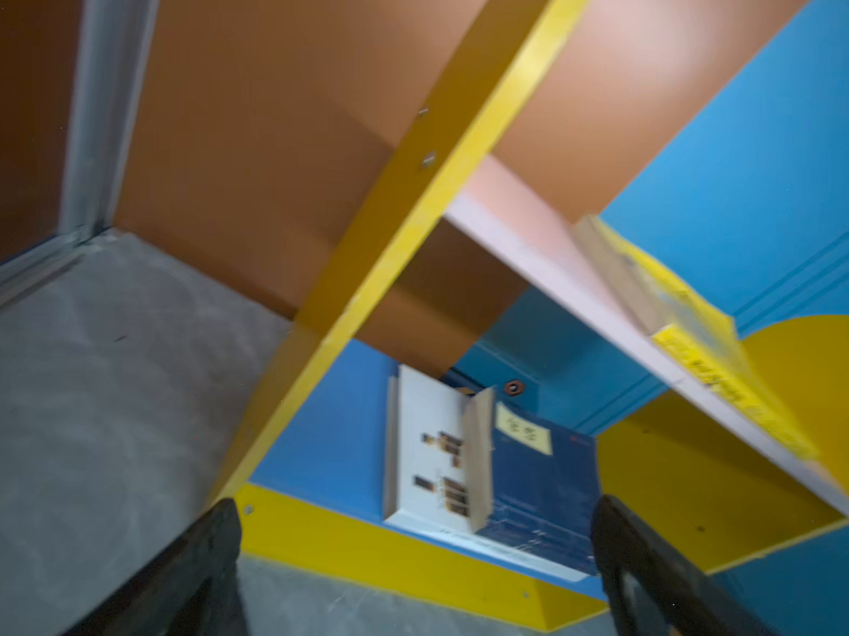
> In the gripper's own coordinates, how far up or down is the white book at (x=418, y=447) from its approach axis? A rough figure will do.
down by 8 in
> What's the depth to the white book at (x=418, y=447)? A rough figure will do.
15 in
